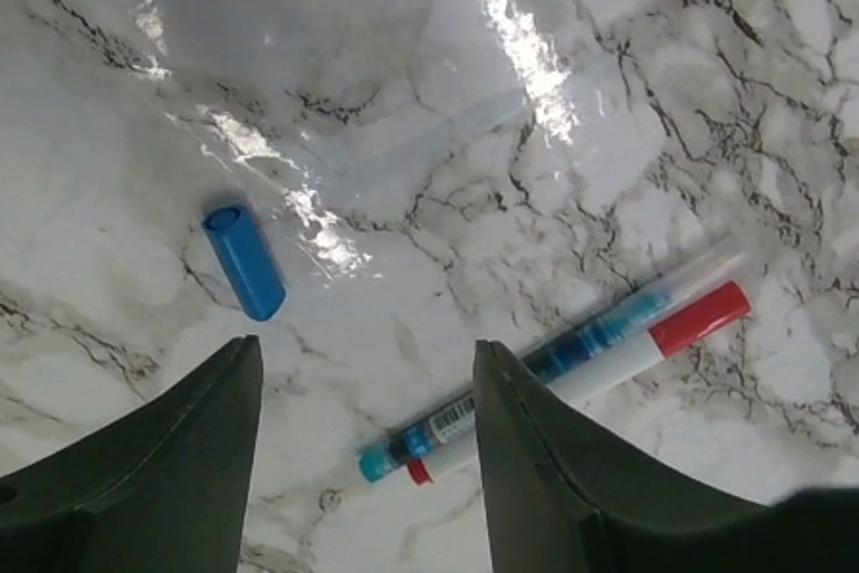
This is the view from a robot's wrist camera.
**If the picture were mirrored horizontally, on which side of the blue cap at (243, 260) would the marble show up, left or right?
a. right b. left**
a. right

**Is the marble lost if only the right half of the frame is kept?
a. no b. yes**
b. yes

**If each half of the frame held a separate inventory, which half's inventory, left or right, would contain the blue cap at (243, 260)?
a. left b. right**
a. left

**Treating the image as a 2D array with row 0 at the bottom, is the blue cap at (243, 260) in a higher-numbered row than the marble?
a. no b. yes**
a. no

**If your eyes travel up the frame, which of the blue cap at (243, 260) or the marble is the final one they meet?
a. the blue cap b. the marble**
b. the marble

